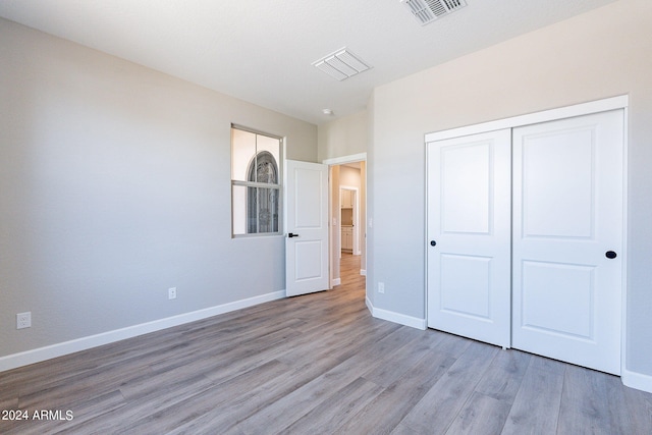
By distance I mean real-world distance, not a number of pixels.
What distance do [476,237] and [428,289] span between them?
2.44ft

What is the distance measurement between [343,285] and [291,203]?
5.98 ft

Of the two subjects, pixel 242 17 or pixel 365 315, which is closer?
pixel 242 17

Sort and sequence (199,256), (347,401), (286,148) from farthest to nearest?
(286,148) → (199,256) → (347,401)

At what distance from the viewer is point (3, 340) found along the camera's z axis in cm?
223

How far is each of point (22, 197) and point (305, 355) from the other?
2.67 meters

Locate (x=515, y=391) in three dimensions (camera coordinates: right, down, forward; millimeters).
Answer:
(1308, 1199, 1952)

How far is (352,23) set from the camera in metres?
2.31

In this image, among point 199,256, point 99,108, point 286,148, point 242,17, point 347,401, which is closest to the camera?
point 347,401

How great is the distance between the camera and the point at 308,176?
14.7 ft

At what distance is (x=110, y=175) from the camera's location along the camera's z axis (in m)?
2.74

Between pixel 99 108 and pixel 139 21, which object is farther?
pixel 99 108

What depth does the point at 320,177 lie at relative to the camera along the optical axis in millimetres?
4625

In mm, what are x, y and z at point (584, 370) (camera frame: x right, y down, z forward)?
(2005, 1186, 2201)

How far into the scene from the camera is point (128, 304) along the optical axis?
2.85m

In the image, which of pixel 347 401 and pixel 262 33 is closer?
pixel 347 401

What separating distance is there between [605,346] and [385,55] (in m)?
3.04

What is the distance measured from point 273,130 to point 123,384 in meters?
3.34

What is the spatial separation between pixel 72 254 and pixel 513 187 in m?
4.00

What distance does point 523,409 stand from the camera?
1.77 meters

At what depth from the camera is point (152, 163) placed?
3.01m

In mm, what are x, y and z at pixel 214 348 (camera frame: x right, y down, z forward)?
(-1024, 1207, 2604)

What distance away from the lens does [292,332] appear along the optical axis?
298cm
